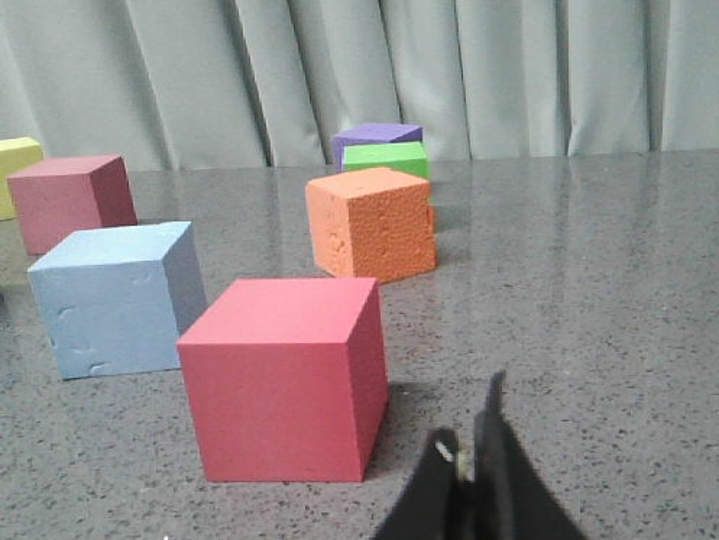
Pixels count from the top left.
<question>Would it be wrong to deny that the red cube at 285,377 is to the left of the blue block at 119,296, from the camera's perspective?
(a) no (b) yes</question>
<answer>(a)</answer>
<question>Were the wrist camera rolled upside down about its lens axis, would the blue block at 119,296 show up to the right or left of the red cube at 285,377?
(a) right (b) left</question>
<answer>(a)</answer>
